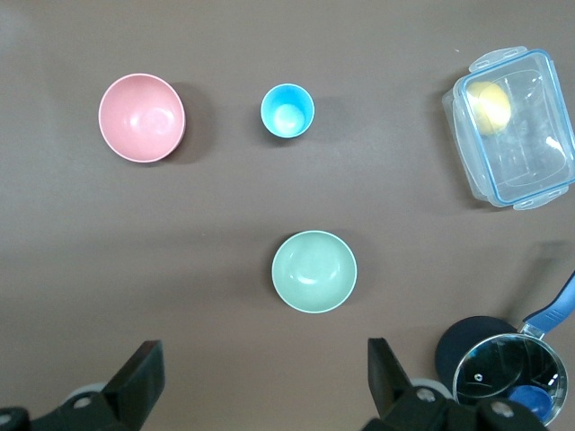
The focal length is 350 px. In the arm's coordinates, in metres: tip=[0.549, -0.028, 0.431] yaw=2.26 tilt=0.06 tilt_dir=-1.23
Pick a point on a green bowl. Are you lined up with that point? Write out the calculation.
Green bowl: at (314, 267)
Going straight down, the gripper lands at: (294, 226)
Offset right in the picture ~ 0.034 m
Offset up in the picture ~ -0.070 m
Picture right, in the arm's axes = (cos(yaw), sin(yaw)) = (cos(2.26), sin(2.26)) = (-0.636, 0.772)
Picture up, in the arm's axes = (-sin(yaw), cos(yaw)) = (-0.772, -0.636)
Move = offset right * picture right + offset up * picture up = 0.034 * (-0.636, 0.772) + (-0.070) * (-0.772, -0.636) = (0.032, 0.071) m
Target = tip + move = (0.549, -0.028) + (0.032, 0.071) = (0.581, 0.043) m
Distance to move = sqrt(0.032**2 + 0.071**2) = 0.078 m
Lined up (within 0.02 m)? 0.078 >= 0.02, so no
